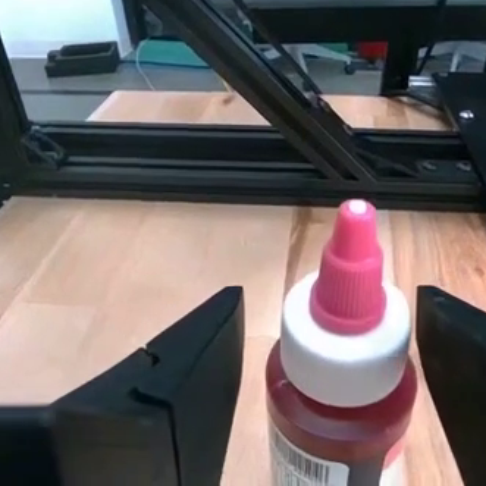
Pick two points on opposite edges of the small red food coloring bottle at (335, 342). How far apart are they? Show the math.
Actual size ≈ 2.7 cm
Endpoints: (276, 342), (408, 342)
Apparent size = 408 - 276 = 132 px
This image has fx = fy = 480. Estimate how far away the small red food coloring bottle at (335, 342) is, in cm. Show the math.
Depth = focal length * actual size / apparent size = 480 * 2.7 / 132 = 9.8 cm
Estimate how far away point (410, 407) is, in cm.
10.1
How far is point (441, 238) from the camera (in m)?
0.27
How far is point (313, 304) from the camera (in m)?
0.09
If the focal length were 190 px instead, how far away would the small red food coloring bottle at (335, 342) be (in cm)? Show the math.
Depth = focal length * actual size / apparent size = 190 * 2.7 / 132 = 3.9 cm
